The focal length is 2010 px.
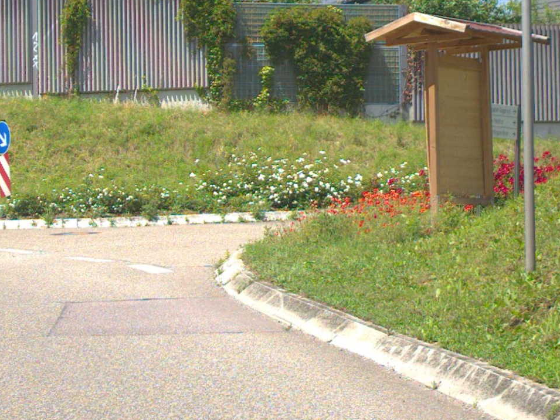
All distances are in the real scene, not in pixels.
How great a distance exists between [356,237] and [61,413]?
475 inches

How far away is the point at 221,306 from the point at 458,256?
2371 millimetres

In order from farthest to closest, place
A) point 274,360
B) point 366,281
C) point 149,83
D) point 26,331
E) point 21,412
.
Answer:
point 149,83, point 366,281, point 26,331, point 274,360, point 21,412

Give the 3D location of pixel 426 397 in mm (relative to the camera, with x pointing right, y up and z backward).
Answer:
(862, -1102, -11958)

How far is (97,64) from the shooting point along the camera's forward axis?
5301 centimetres

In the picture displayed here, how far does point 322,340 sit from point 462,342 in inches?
87.9

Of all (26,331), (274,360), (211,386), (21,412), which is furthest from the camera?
(26,331)

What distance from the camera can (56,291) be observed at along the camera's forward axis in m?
19.8

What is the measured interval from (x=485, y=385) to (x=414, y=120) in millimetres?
41372

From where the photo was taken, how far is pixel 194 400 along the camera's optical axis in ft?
39.0

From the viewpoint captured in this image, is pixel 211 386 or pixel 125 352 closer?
pixel 211 386

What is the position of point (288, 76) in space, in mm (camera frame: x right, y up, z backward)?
(230, 3440, -52252)

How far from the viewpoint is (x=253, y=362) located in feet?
45.4

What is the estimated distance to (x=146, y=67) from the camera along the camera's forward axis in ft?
172

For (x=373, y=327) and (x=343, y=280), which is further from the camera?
(x=343, y=280)

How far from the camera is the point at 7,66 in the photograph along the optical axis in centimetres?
5367

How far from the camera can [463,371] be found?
1222 cm

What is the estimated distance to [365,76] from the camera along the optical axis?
5250 cm

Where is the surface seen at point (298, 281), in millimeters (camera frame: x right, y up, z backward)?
(164, -646, -18201)

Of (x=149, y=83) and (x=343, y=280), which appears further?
(x=149, y=83)

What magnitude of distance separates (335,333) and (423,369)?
99.6 inches

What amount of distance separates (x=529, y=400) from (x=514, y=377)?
2.57 feet

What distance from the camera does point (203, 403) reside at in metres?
11.7
